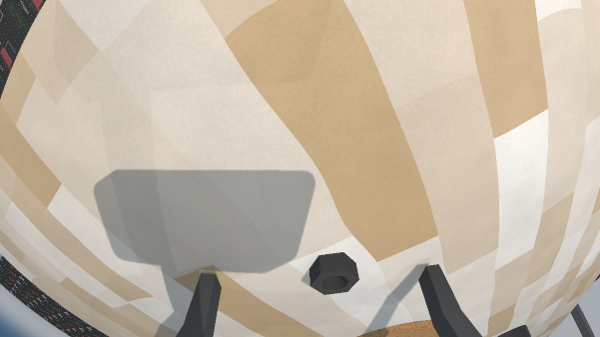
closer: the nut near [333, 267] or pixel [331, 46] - Pixel [331, 46].
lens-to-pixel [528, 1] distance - 5 centimetres.
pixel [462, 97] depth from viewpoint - 6 centimetres.
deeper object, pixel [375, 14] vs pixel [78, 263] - Pixel [78, 263].
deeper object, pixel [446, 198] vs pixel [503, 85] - Pixel [446, 198].
